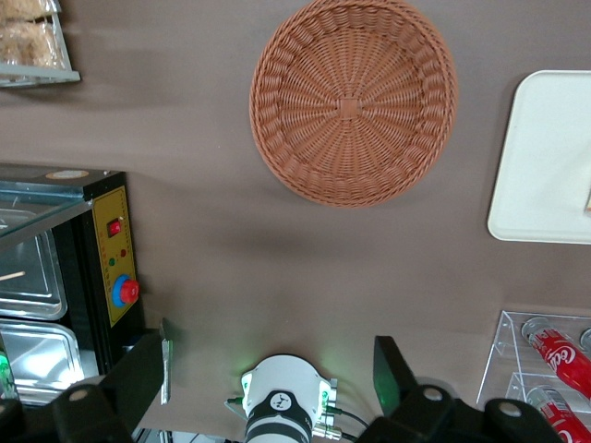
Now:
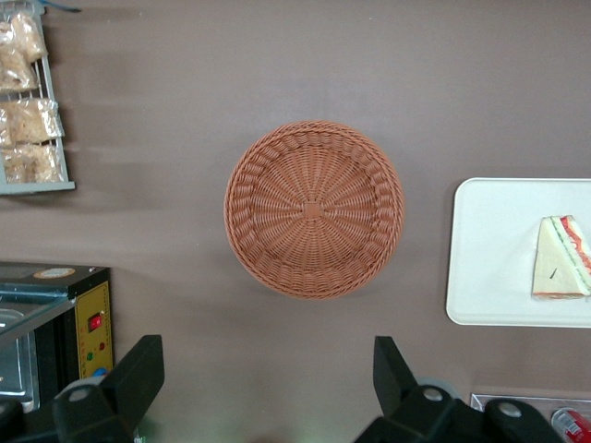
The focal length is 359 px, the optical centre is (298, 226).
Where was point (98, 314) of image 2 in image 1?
[117, 219]
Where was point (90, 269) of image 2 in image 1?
[104, 172]
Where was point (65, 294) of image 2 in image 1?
[80, 195]
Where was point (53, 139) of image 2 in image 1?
[48, 16]
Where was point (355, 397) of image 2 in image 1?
[381, 310]
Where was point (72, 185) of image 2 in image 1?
[76, 76]
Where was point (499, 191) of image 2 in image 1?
[569, 87]
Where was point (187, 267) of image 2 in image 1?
[208, 172]
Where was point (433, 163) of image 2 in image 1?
[494, 52]
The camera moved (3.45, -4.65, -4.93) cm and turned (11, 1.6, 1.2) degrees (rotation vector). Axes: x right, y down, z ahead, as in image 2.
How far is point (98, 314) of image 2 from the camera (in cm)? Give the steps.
Same point in image 1: (117, 219)
Lens distortion: small
Corrected for the turn = (117, 219) rotated by (-11, -1.6, -1.2) degrees = (102, 293)
Shift in y = 293 - 314 = -21 px
Pixels from centre = 293 - 226 = 67 px
Depth = (focal length * move down - pixels from centre * move ahead) / shift = (359 * (-4.65) - 67 * (-4.93)) / (-21) = (-1669.35 - (-330.31)) / (-21) = -1339.04 / (-21) = 63.8 cm
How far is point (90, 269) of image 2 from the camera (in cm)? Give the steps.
Same point in image 1: (104, 172)
Lens distortion: small
Corrected for the turn = (104, 172) rotated by (-11, -1.6, -1.2) degrees = (92, 245)
Shift in y = 245 - 269 = -24 px
Pixels from centre = 245 - 226 = 19 px
Depth = (focal length * move down - pixels from centre * move ahead) / shift = (359 * (-4.65) - 19 * (-4.93)) / (-24) = (-1669.35 - (-93.67)) / (-24) = -1575.68 / (-24) = 65.7 cm
